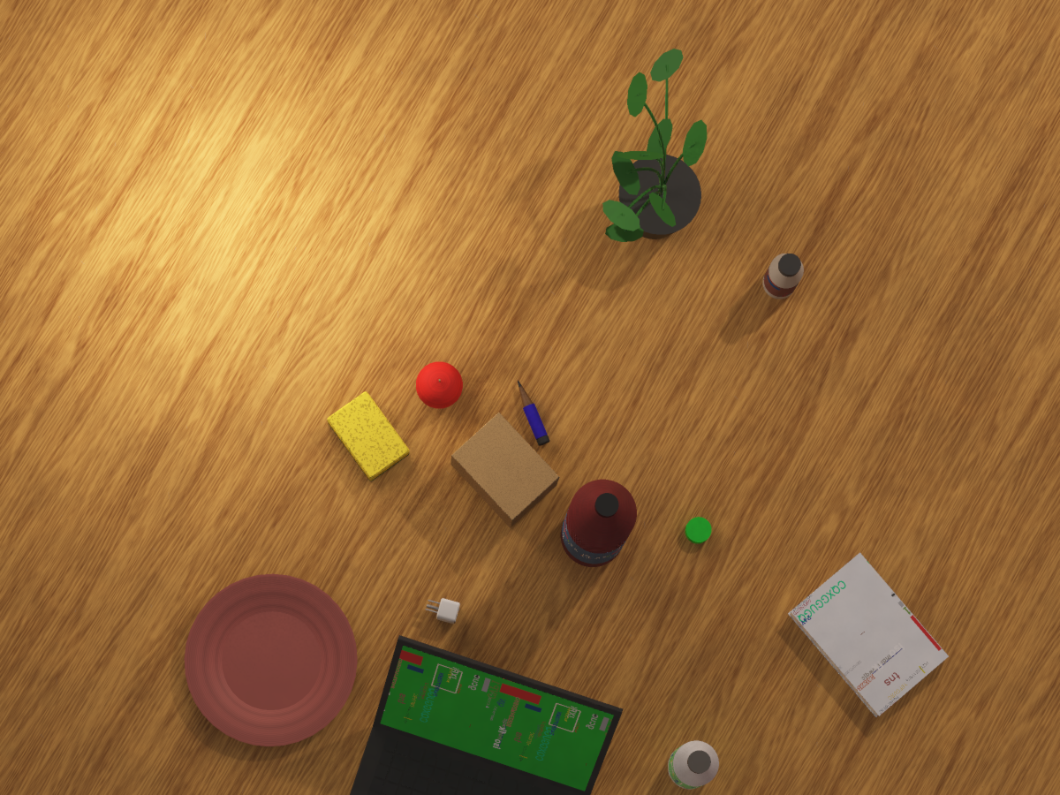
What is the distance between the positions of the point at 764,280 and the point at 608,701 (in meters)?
0.624

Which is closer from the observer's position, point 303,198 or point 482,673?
point 482,673

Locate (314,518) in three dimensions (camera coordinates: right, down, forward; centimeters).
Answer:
(-29.5, 16.7, 406.2)

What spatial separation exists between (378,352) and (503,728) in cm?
55.6

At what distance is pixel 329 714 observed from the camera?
4.000 metres

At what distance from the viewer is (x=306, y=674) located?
158.31 inches

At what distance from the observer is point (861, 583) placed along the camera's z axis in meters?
4.047

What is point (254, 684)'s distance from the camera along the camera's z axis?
4.016m

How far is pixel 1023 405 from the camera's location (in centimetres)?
412.9

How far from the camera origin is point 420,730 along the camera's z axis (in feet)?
13.082

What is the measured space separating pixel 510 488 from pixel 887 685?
579mm

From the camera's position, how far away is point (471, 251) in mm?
4135

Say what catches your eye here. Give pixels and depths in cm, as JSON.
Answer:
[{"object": "bottle", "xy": [692, 765], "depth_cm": 388.3}, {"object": "cap", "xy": [698, 530], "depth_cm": 406.3}]

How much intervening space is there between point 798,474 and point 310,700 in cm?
74.1

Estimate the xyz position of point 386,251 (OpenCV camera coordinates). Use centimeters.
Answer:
(-20.0, -20.4, 413.1)

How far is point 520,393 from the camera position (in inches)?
161.12
